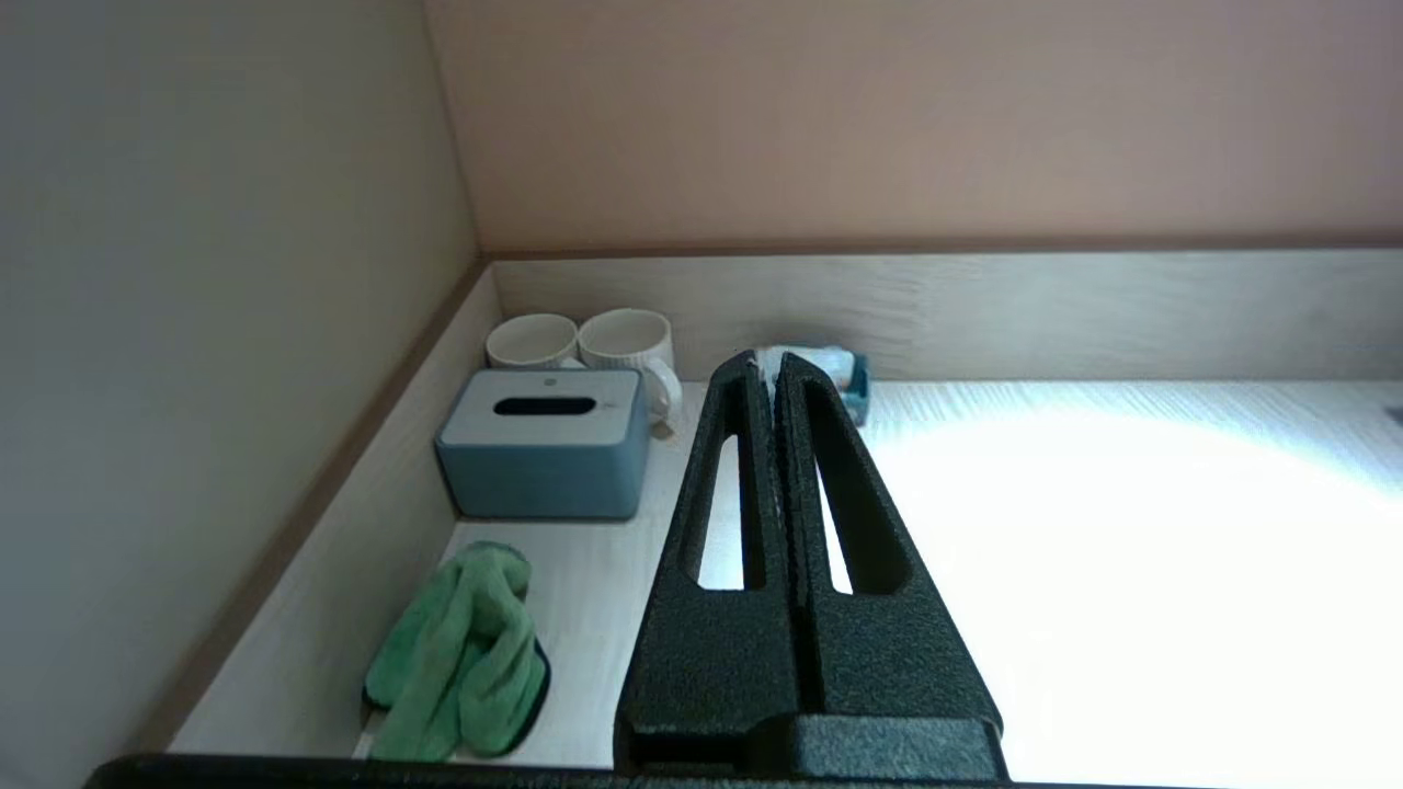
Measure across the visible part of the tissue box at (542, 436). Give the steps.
True size ≈ 13.1 cm
Endpoints: (542, 370), (542, 517)
Apparent size = 517 − 370 = 147 px
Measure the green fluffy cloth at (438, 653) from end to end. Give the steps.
True size ≈ 11.4 cm
Endpoints: (374, 659), (537, 645)
Apparent size = √((537 − 374)² + (659 − 645)²) = 164 px
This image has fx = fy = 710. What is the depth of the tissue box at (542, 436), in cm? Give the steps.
Depth = focal length × true size / apparent size = 710 × 13.1 / 147 = 63.3 cm
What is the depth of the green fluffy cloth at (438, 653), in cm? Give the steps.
Depth = focal length × true size / apparent size = 710 × 11.4 / 164 = 49.4 cm
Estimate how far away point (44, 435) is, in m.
0.28
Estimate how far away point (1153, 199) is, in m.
0.65
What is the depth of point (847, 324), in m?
0.73
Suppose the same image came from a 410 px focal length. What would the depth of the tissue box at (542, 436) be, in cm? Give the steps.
Depth = focal length × true size / apparent size = 410 × 13.1 / 147 = 36.5 cm
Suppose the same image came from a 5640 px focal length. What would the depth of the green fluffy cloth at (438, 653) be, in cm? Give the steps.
Depth = focal length × true size / apparent size = 5640 × 11.4 / 164 = 392.0 cm
